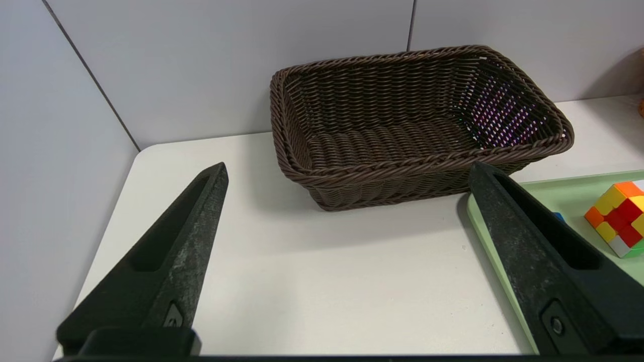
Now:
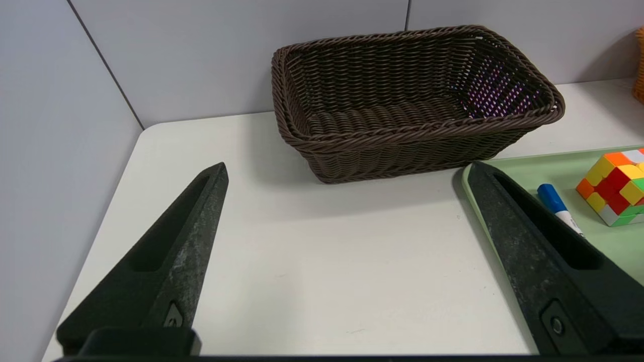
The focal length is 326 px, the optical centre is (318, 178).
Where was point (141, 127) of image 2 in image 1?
[136, 149]
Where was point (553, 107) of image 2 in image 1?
[562, 136]
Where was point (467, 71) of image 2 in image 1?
[470, 91]
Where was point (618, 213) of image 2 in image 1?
[629, 245]
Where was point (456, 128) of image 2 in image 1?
[463, 160]
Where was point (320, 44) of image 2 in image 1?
[320, 67]
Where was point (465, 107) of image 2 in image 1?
[468, 128]
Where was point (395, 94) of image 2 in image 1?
[397, 114]
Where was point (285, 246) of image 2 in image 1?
[286, 279]
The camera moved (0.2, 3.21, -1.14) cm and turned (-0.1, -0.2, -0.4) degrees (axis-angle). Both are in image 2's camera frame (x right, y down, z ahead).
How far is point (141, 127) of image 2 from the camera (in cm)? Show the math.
Match in image 1: (136, 149)
Lens distortion: small
Corrected for the turn = (136, 149) rotated by (0.1, 0.2, 0.4) degrees = (138, 147)
Shift in y = 147 − 127 = 20 px
Pixels from centre = 147 − 178 = -31 px
Depth = (focal length × move down − pixels from centre × move ahead) ÷ shift = (326 × 3.21 − (-31) × (-1.14)) ÷ 20 = (1046.46 − 35.34) ÷ 20 = 1011.12 ÷ 20 = 50.6 cm
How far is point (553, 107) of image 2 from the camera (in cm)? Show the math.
Match in image 1: (562, 136)
Lens distortion: small
Corrected for the turn = (562, 136) rotated by (0.1, 0.2, 0.4) degrees = (564, 137)
Shift in y = 137 − 107 = 30 px
Pixels from centre = 137 − 178 = -41 px
Depth = (focal length × move down − pixels from centre × move ahead) ÷ shift = (326 × 3.21 − (-41) × (-1.14)) ÷ 30 = (1046.46 − 46.74) ÷ 30 = 999.72 ÷ 30 = 33.3 cm
